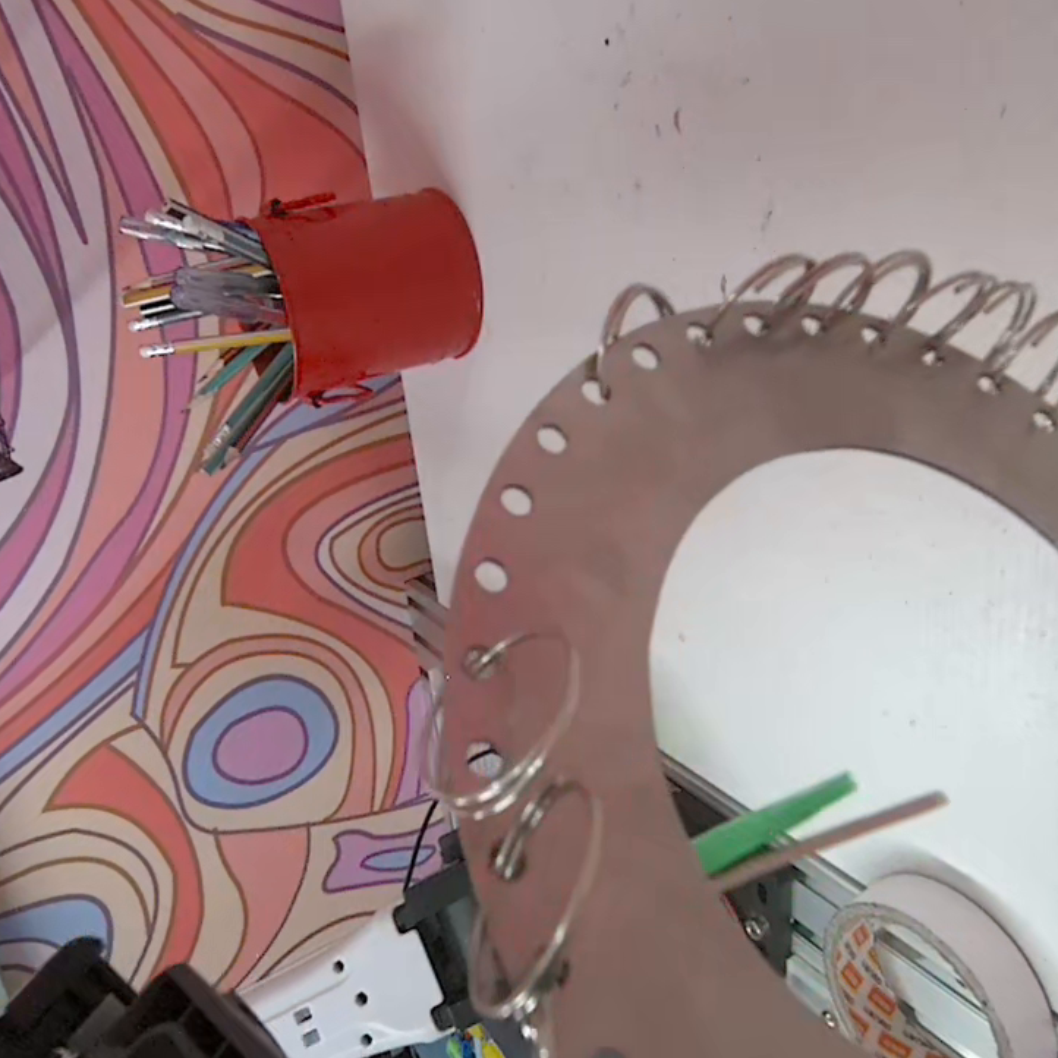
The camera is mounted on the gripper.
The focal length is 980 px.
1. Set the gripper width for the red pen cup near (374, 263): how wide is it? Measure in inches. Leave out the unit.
4.4
